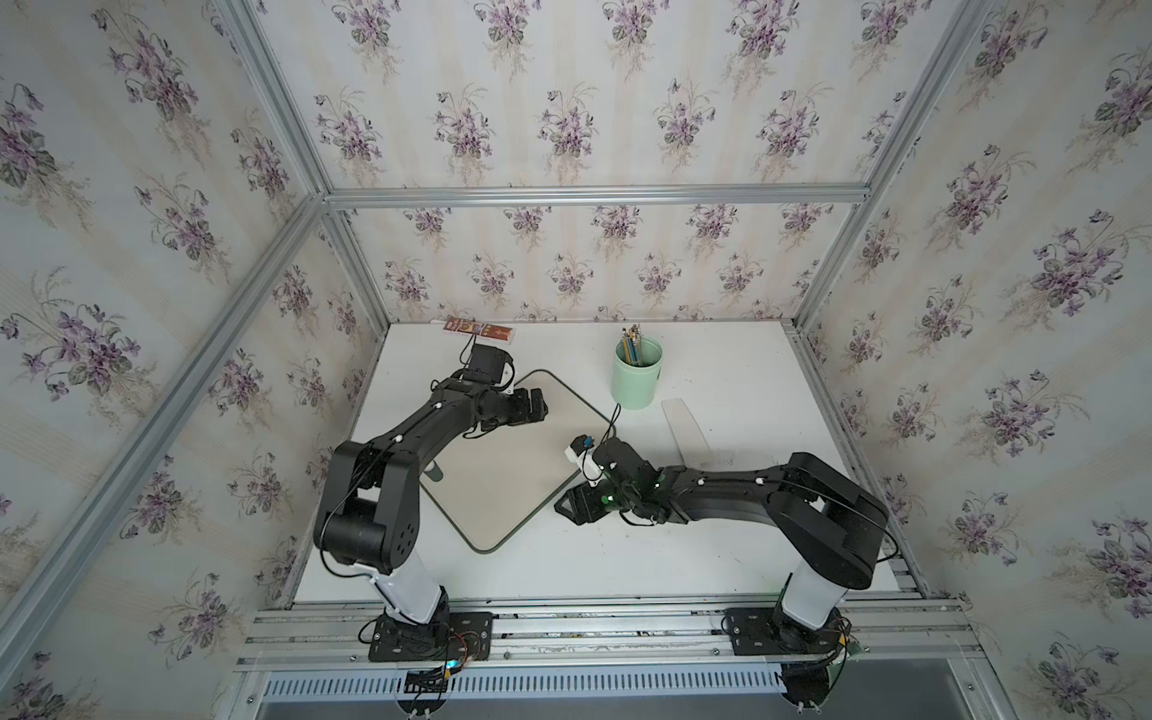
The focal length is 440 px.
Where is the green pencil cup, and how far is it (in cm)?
(633, 386), 101.6 cm
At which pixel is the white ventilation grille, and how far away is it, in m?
(272, 686), 0.703 m
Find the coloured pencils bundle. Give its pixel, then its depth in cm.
(631, 339), 95.4 cm
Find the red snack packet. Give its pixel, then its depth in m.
(453, 325), 1.205 m
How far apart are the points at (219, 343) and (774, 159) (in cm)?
108.0
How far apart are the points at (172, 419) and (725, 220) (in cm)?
109.2
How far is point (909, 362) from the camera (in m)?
0.91
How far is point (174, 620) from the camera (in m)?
0.62
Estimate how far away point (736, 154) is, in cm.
93.5
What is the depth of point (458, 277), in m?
1.17
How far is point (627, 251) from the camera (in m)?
1.12
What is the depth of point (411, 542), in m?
0.49
